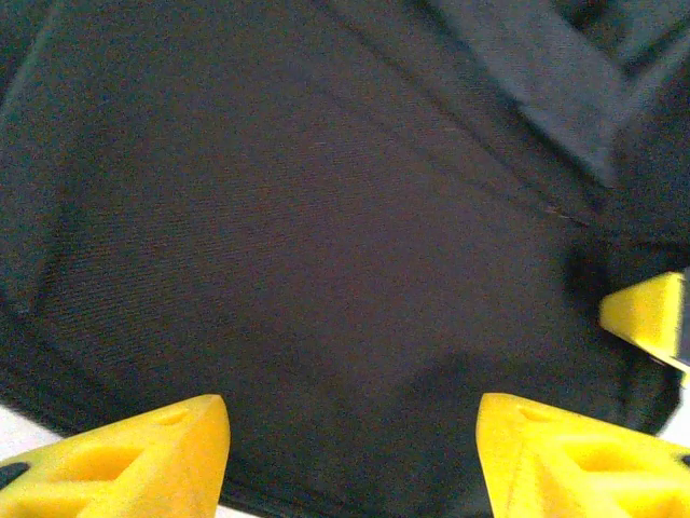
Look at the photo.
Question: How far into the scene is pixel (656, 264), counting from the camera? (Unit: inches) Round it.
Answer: 8 in

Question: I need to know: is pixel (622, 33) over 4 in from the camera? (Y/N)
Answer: Y

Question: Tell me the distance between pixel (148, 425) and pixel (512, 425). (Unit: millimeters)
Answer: 65 mm

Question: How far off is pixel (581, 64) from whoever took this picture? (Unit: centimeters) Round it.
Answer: 21 cm

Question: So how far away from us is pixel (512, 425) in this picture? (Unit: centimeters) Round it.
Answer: 7 cm

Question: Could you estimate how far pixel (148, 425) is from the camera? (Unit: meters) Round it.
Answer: 0.08 m

